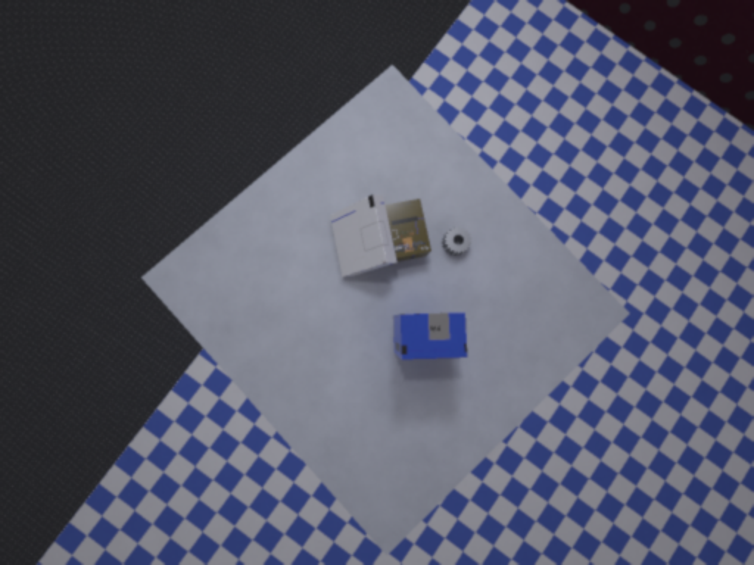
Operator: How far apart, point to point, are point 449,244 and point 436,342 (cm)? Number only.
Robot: 14.9
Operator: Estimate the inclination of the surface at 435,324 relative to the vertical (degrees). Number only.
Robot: 90
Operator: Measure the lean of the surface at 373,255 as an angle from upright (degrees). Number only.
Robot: 45
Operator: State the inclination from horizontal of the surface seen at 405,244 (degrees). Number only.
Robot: 0
